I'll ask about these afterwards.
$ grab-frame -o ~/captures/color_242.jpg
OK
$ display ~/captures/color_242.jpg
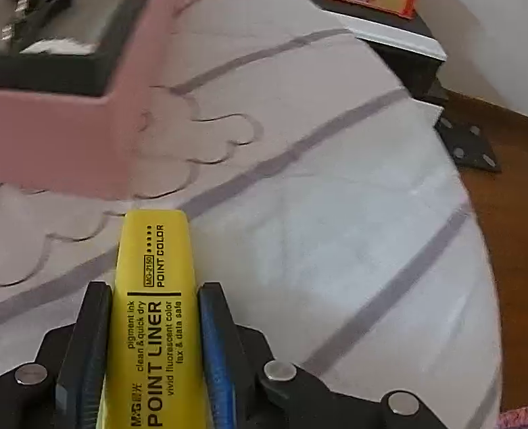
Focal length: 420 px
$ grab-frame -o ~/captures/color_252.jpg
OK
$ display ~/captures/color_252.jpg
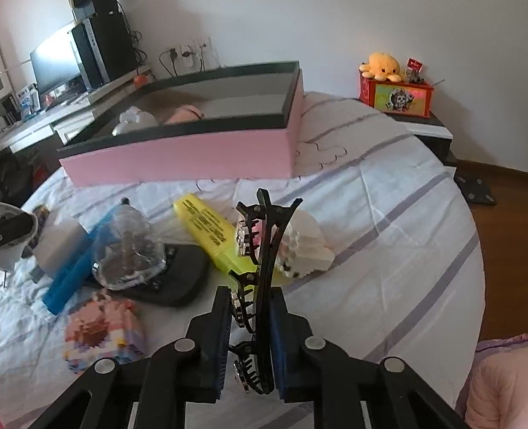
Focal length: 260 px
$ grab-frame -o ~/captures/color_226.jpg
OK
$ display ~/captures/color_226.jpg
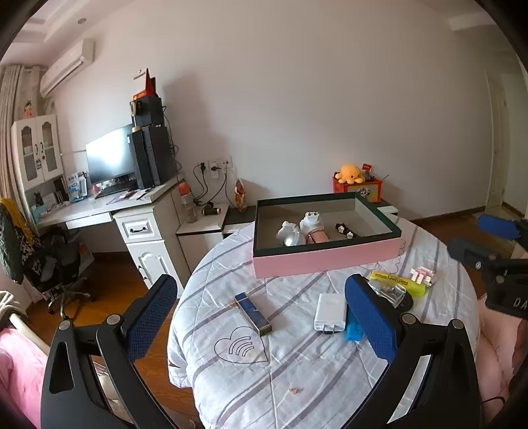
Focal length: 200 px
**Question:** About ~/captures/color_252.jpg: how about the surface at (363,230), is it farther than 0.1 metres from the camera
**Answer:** yes

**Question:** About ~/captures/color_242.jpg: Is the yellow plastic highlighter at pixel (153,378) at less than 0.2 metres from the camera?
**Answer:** yes

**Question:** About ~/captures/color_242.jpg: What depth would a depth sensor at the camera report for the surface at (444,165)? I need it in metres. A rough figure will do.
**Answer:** approx. 0.19 metres

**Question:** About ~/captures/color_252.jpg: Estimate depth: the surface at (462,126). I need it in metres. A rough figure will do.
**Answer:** approx. 1.15 metres

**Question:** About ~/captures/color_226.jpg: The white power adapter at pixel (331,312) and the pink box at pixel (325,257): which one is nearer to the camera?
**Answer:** the white power adapter

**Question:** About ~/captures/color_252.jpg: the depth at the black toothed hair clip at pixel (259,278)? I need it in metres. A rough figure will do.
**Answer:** approx. 0.11 metres

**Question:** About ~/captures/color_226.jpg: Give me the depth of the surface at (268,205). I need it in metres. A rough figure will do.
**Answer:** approx. 0.53 metres

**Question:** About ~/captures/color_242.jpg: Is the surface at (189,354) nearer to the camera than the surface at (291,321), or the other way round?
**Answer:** the surface at (189,354)

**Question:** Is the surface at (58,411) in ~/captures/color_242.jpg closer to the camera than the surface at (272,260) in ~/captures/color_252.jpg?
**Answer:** yes

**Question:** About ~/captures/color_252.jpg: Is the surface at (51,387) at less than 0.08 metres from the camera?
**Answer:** no

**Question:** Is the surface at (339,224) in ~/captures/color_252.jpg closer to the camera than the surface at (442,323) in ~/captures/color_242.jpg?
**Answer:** no

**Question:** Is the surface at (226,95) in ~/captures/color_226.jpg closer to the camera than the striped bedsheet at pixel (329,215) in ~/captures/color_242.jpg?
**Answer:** no

